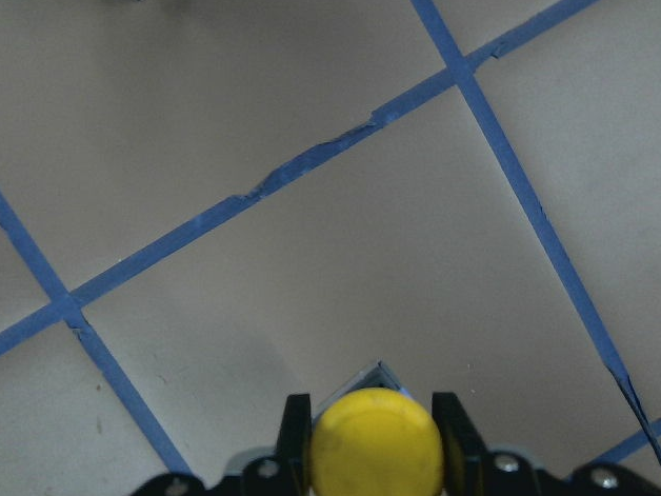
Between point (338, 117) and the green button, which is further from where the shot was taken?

No green button in view, so I can't say.

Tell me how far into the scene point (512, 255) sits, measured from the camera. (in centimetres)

The camera is 26.7 centimeters from point (512, 255).

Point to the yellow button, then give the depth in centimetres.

(375, 445), 13.4 centimeters

